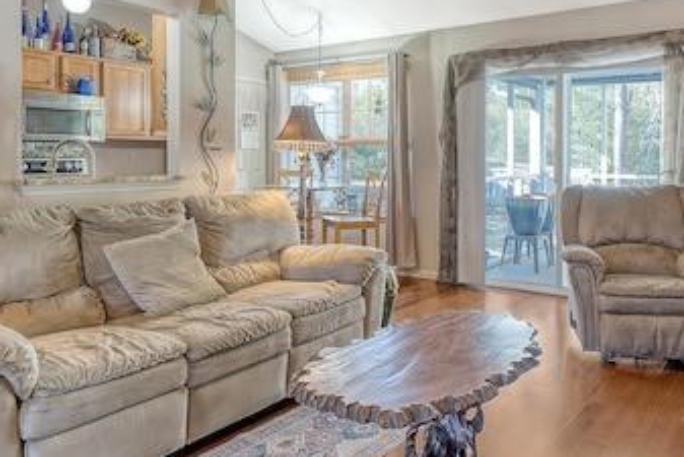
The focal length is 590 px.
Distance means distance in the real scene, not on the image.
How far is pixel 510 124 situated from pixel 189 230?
322 cm

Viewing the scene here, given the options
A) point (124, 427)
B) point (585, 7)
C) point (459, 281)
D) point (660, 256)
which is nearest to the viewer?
point (124, 427)

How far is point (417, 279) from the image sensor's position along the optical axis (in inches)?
228

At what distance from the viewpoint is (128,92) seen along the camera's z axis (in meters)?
5.01

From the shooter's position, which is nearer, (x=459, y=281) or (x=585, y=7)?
(x=585, y=7)

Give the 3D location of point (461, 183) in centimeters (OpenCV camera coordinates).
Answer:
(113, -42, 541)

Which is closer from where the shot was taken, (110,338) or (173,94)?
(110,338)

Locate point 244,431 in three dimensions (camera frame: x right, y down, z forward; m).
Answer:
(-0.42, 0.90, 2.86)

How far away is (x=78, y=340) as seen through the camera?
8.19ft

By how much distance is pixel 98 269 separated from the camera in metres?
3.00

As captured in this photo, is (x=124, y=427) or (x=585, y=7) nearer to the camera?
(x=124, y=427)

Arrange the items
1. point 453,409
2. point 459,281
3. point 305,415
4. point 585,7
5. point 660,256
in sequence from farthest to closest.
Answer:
point 459,281 > point 585,7 > point 660,256 > point 305,415 > point 453,409

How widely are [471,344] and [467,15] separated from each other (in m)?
3.70

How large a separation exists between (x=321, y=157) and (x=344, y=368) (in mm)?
4492

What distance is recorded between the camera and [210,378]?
2.66m

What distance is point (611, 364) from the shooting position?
136 inches

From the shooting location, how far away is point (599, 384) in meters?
3.18

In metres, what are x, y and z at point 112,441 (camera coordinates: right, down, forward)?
(-0.81, 0.75, 2.34)

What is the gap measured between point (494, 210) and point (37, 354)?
405 centimetres

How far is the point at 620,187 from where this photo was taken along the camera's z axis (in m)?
3.96

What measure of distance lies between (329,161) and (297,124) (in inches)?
82.0

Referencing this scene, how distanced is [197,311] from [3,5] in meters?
1.74

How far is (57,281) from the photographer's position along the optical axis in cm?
287
